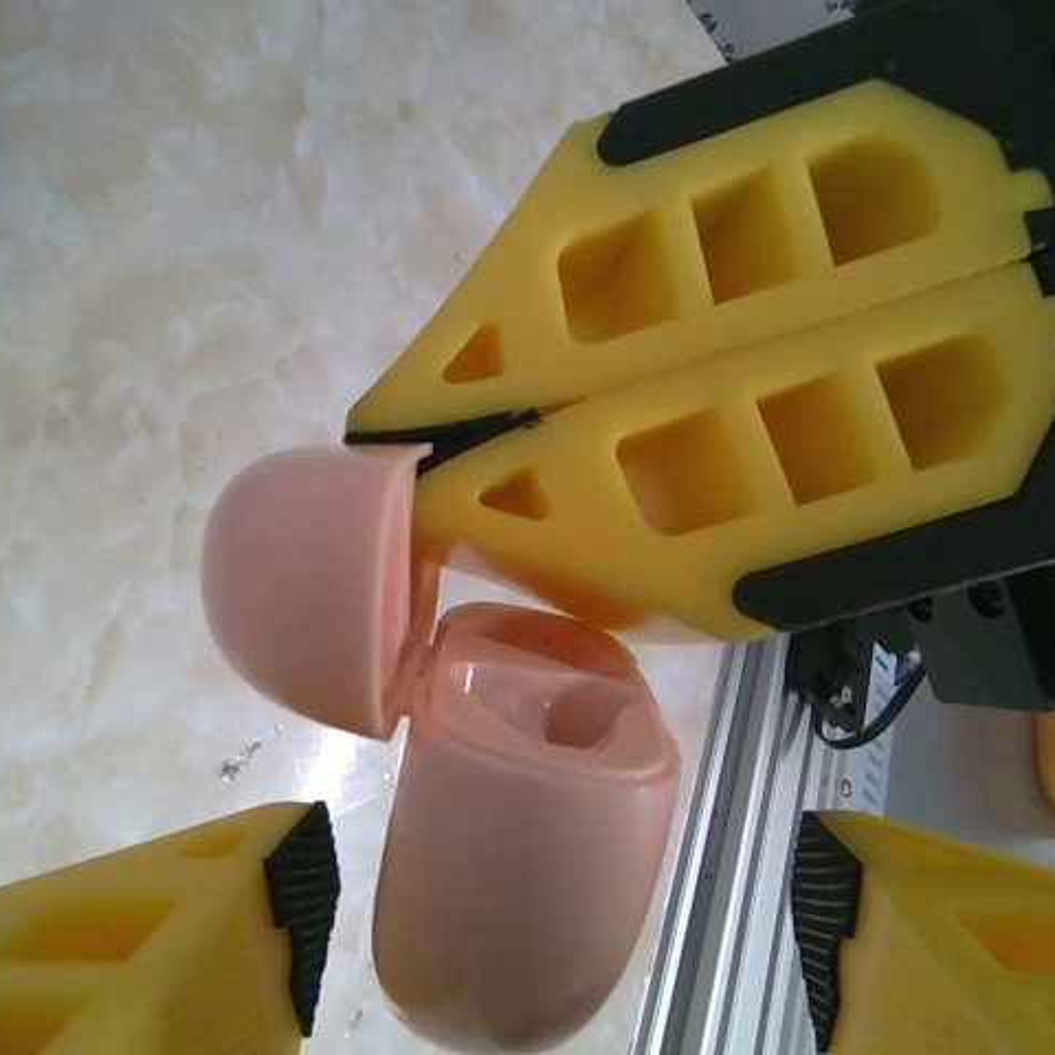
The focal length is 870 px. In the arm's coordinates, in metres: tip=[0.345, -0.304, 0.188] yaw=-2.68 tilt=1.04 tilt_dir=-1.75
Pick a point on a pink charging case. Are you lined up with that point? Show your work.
Pink charging case: at (541, 763)
Spot straight below the gripper: (69, 821)
Error right in the image ~ -0.026 m, ignoring height (the point only appears right of the landing spot because of the viewpoint)
Error up in the image ~ 0.008 m
Image right, in the arm's axes = (cos(yaw), sin(yaw)) = (cos(-2.68), sin(-2.68)) = (-0.895, -0.445)
Image up, in the arm's axes = (-sin(yaw), cos(yaw)) = (0.445, -0.895)
Move = error right * image right + error up * image up = -0.026 * (-0.895, -0.445) + 0.008 * (0.445, -0.895) = (0.027, 0.004) m
Target = tip + move = (0.345, -0.304) + (0.027, 0.004) = (0.372, -0.300) m
Distance to move = sqrt(0.027**2 + 0.004**2) = 0.027 m
Lined up (within 0.02 m)? 0.027 >= 0.02, so no
